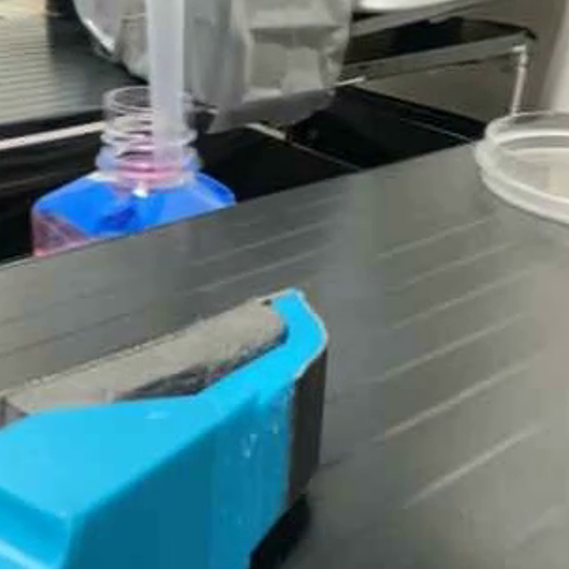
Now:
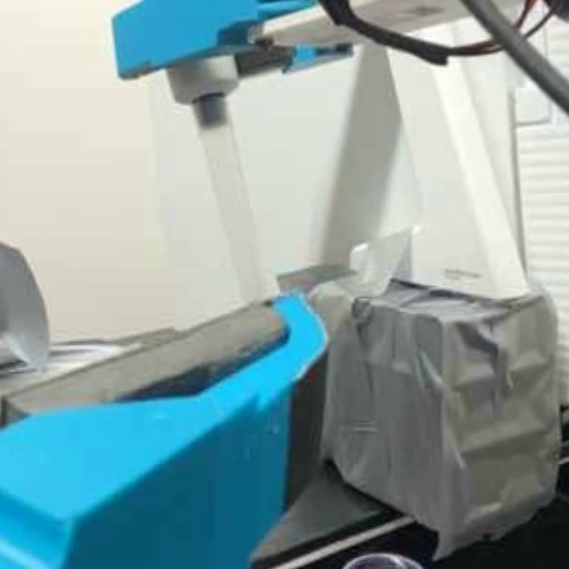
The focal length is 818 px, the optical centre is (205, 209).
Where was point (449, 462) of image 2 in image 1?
[235, 37]
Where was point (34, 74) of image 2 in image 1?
out of view
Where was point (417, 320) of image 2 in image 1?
out of view
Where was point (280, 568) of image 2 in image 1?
[51, 133]
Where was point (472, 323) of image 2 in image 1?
out of view
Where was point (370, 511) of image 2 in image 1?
hidden
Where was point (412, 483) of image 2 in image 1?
[196, 63]
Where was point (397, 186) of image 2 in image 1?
out of view
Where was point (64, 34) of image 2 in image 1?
out of view
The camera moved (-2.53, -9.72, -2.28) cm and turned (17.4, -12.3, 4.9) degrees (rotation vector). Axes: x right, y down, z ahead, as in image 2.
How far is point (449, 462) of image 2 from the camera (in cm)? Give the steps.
In image 1: (235, 37)
Lens distortion: small
With the camera's turn undone = (235, 37) rotated by (-17.4, 12.3, -4.9) degrees = (410, 278)
Parallax in y = 278 - 462 = -184 px
Pixels from centre = 278 - 209 = 69 px
Depth = (focal length × move down - pixels from centre × move ahead) / parallax = (818 × (-9.72) - 69 × (-2.28)) / (-184) = (-7950.96 - (-157.32)) / (-184) = -7793.64 / (-184) = 42.4 cm
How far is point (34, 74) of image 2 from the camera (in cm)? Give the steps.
In image 1: out of view, so can't triangulate
Estimated depth ≈ 104.9 cm
